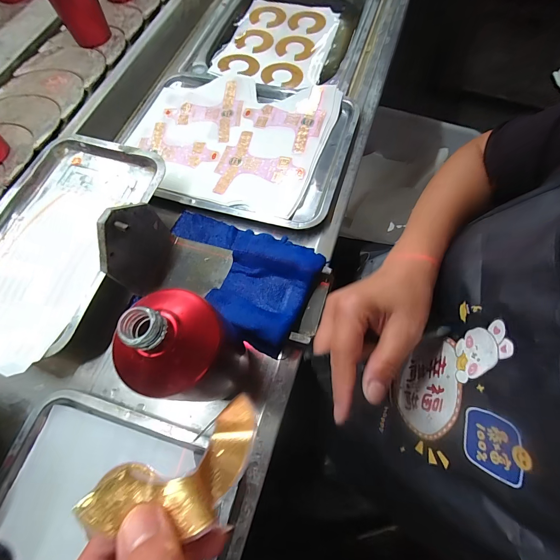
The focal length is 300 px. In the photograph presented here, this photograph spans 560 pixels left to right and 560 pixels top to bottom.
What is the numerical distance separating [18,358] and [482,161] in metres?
0.56

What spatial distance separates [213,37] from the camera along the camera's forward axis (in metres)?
0.65

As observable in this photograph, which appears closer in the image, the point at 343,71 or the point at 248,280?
the point at 248,280

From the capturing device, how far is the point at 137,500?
0.437ft

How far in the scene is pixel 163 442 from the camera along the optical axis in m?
0.34

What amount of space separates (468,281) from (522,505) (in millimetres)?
145

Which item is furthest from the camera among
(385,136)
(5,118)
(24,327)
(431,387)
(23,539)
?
(385,136)

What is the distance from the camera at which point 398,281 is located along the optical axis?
24.4cm

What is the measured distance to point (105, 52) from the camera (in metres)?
0.61

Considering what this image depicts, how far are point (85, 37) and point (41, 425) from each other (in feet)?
2.45

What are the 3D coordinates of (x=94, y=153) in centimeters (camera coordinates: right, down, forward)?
(-28.4, -19.4, 45.6)

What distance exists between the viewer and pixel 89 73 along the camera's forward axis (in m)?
0.59

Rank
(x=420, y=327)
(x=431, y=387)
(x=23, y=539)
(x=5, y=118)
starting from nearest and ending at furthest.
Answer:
1. (x=420, y=327)
2. (x=431, y=387)
3. (x=23, y=539)
4. (x=5, y=118)

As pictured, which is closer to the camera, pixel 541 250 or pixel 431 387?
pixel 541 250

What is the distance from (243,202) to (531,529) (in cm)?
43.6

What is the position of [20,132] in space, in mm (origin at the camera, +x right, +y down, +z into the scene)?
(-461, -262, 529)

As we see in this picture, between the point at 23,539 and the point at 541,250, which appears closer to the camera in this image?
the point at 541,250

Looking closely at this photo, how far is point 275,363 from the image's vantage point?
36.6cm

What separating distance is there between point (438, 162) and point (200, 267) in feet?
3.21

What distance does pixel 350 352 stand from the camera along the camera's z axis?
0.719ft

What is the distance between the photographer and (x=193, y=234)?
1.476 feet

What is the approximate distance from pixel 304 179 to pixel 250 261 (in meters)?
0.18

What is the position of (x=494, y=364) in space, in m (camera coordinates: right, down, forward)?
(0.145, 0.057, 0.201)
